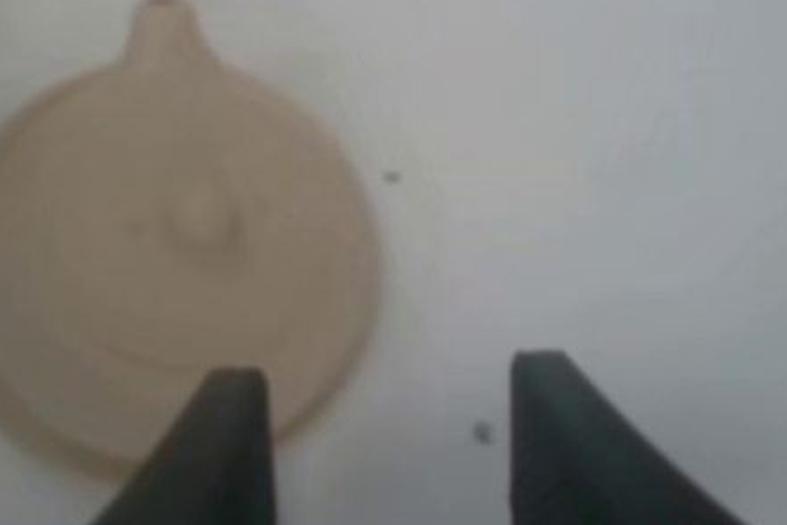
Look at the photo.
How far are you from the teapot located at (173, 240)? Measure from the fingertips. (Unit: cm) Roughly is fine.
About 17 cm
